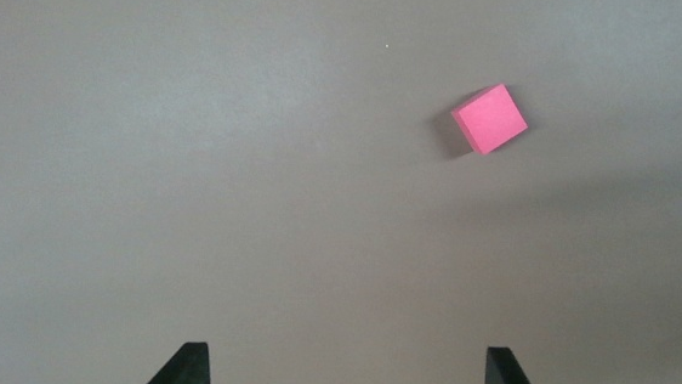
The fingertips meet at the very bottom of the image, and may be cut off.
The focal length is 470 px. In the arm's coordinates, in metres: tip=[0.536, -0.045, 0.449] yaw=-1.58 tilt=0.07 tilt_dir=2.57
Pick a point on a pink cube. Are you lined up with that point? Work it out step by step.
Pink cube: pixel (492, 118)
Where the gripper would land: (382, 193)
Error right in the image ≈ 0.128 m
Error up in the image ≈ 0.092 m
Image right, in the arm's axes = (cos(yaw), sin(yaw)) = (cos(-1.58), sin(-1.58)) = (-0.009, -1.000)
Image up, in the arm's axes = (-sin(yaw), cos(yaw)) = (1.000, -0.009)
Move = error right · image right + error up · image up = 0.128 · (-0.009, -1.000) + 0.092 · (1.000, -0.009) = (0.091, -0.129) m
New position = tip + move = (0.536, -0.045) + (0.091, -0.129) = (0.627, -0.174) m
Distance to move = √(0.091² + (-0.129)²) = 0.158 m
Lined up (within 0.02 m)? 0.158 ≥ 0.02, so no
